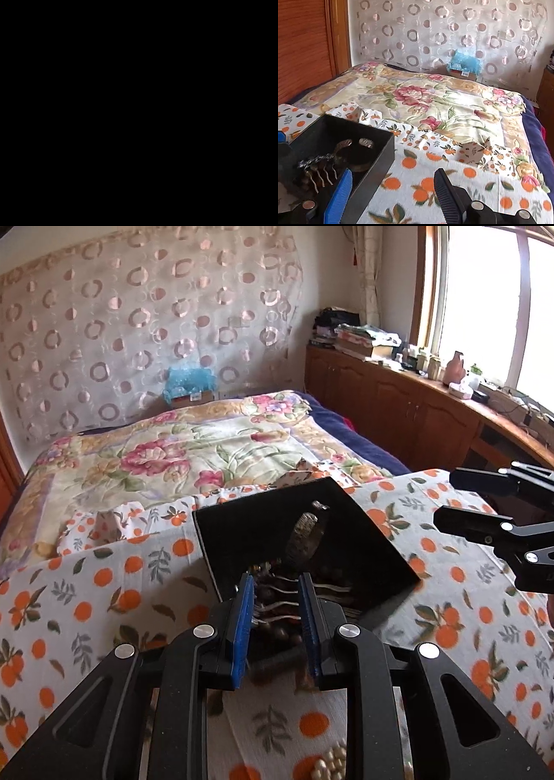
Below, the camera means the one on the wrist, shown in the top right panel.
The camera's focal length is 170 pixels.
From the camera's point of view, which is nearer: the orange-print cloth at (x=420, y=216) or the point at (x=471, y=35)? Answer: orange-print cloth at (x=420, y=216)
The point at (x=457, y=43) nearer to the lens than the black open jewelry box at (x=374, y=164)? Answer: no
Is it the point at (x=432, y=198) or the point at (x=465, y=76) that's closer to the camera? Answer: point at (x=432, y=198)
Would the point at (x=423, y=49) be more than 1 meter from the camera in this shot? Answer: yes
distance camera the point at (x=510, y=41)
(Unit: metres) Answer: 1.54
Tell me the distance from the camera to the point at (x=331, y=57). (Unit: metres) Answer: 1.18
